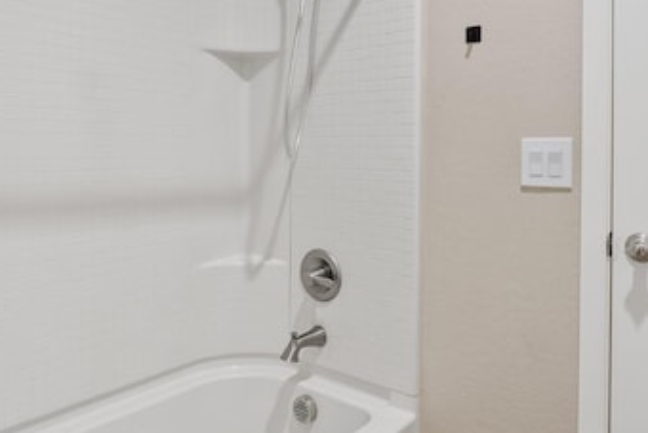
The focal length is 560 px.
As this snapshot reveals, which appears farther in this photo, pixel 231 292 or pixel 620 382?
pixel 231 292

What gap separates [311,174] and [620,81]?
895 mm

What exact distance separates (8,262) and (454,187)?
45.7 inches

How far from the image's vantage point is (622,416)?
1.35m

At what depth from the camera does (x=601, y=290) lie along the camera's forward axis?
1.34 m

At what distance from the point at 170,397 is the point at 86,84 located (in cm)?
93

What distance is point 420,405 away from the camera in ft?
5.47

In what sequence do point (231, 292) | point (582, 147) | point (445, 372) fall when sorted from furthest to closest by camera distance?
point (231, 292) > point (445, 372) > point (582, 147)

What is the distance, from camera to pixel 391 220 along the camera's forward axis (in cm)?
162

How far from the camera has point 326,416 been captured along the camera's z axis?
67.7 inches

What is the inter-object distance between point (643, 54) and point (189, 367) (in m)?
1.54

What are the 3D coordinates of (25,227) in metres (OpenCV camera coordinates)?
(-0.75, 0.03, 1.38)

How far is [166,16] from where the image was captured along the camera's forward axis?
64.3 inches

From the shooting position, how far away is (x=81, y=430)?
147cm

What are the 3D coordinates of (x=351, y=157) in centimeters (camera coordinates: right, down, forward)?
(8, -18, 168)

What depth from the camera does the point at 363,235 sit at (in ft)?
5.54

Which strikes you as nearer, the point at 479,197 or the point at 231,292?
the point at 479,197

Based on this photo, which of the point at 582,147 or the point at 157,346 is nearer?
the point at 582,147

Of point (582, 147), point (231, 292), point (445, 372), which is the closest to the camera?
point (582, 147)

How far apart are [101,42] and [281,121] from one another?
610 millimetres

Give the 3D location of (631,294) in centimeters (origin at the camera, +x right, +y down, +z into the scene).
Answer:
(70, 17, 132)

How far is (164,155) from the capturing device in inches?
66.2

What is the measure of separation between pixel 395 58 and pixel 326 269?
68 cm
